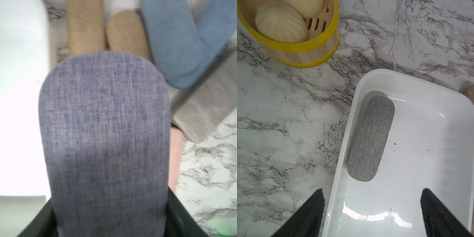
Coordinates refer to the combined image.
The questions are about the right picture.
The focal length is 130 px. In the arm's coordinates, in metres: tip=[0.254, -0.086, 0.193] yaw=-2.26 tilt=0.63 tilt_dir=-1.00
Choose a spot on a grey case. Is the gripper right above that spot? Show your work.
Grey case: pixel (370, 137)
Spot straight below the gripper: (351, 160)
Offset right in the picture ≈ 0.035 m
Offset up in the picture ≈ 0.039 m
Picture right, in the arm's axes = (cos(yaw), sin(yaw)) = (cos(-2.26), sin(-2.26)) = (-0.636, -0.772)
Picture up, in the arm's axes = (-sin(yaw), cos(yaw)) = (0.772, -0.636)
Move = offset right × picture right + offset up × picture up = 0.035 × (-0.636, -0.772) + 0.039 × (0.772, -0.636) = (0.008, -0.052) m
New position = tip + move = (0.254, -0.086) + (0.008, -0.052) = (0.262, -0.138) m
Length of the move = √(0.008² + (-0.052)²) = 0.053 m
Lined up (within 0.02 m)? 0.053 ≥ 0.02, so no
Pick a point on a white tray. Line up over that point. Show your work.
White tray: pixel (422, 154)
Spot straight below the gripper: (351, 160)
Offset right in the picture ≈ 0.162 m
Offset up in the picture ≈ 0.004 m
Picture right, in the arm's axes = (cos(yaw), sin(yaw)) = (cos(-2.26), sin(-2.26)) = (-0.636, -0.772)
Picture up, in the arm's axes = (-sin(yaw), cos(yaw)) = (0.772, -0.636)
Move = offset right × picture right + offset up × picture up = 0.162 × (-0.636, -0.772) + 0.004 × (0.772, -0.636) = (-0.100, -0.128) m
New position = tip + move = (0.254, -0.086) + (-0.100, -0.128) = (0.154, -0.214) m
Length of the move = √((-0.100)² + (-0.128)²) = 0.162 m
Lined up before moving (within 0.02 m)? 0.162 ≥ 0.02, so no
